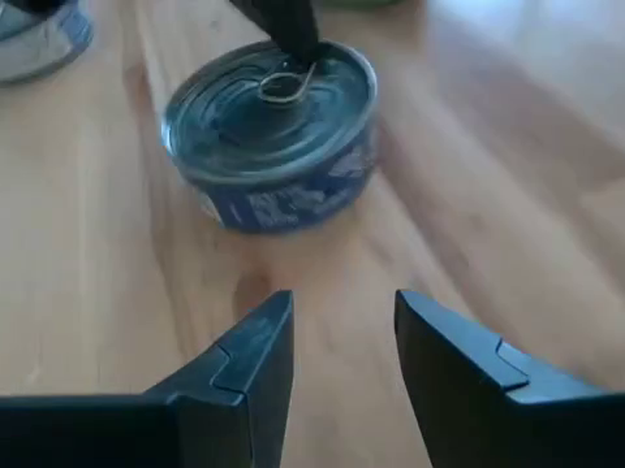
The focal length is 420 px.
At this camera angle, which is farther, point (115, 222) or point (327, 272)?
point (115, 222)

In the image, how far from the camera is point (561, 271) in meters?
0.140

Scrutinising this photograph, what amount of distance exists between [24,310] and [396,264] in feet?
0.486

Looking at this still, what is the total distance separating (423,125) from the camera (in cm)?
19.1

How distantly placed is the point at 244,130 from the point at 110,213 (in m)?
0.082

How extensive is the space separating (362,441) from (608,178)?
13.0 cm

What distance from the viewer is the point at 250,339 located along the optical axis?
0.249ft

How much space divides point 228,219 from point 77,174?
0.103 meters

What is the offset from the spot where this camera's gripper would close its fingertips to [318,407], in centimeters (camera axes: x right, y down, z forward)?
(-0.9, 3.4, 1.9)

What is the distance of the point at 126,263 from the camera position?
174mm

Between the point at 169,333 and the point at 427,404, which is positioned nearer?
the point at 427,404

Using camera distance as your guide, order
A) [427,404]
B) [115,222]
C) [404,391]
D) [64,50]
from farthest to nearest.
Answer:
[64,50], [115,222], [404,391], [427,404]

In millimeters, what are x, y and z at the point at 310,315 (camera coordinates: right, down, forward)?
(-1, 28, 146)

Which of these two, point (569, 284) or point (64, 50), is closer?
point (569, 284)

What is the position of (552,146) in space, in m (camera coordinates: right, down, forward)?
(0.097, -0.036, 0.171)

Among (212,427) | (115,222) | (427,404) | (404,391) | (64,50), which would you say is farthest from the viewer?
(64,50)

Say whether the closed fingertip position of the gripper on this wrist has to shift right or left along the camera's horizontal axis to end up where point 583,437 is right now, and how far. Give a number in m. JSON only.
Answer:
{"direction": "right", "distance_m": 0.018}

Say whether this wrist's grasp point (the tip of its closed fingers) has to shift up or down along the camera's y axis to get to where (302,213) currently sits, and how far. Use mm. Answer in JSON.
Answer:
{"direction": "up", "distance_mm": 26}

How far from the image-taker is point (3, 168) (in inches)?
8.96

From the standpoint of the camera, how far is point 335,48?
167mm

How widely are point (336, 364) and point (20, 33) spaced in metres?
0.278

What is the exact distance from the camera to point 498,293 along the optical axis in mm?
139

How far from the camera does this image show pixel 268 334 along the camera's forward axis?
3.08 inches

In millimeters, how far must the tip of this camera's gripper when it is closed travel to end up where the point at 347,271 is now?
45

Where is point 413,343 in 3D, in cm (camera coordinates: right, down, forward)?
(2.2, 2.4, 9.1)

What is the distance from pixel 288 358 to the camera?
0.090 m

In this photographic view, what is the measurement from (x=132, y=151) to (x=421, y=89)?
148mm
